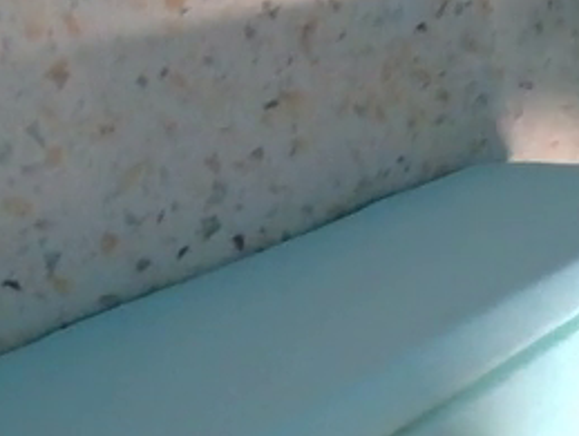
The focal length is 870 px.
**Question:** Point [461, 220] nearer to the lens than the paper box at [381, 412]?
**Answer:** no

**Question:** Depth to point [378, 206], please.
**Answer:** 13.2 cm

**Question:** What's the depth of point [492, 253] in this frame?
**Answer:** 10.4 cm

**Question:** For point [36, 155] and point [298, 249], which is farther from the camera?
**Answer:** point [298, 249]

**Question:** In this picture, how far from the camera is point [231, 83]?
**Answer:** 11.3 cm

